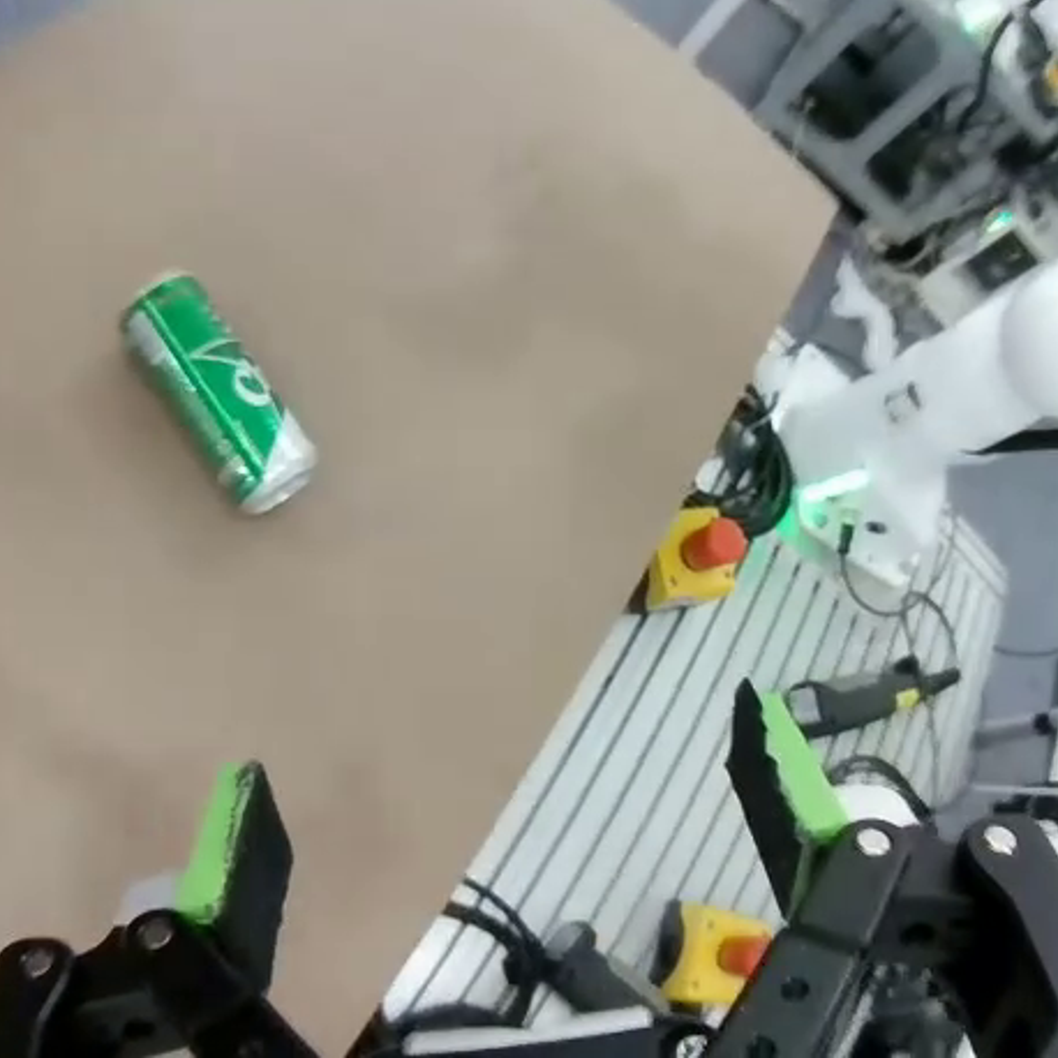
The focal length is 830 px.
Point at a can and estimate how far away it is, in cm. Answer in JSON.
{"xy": [218, 391], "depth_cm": 42.6}
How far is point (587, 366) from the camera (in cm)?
58.4
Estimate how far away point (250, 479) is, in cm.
42.5
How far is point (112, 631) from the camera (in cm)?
41.3
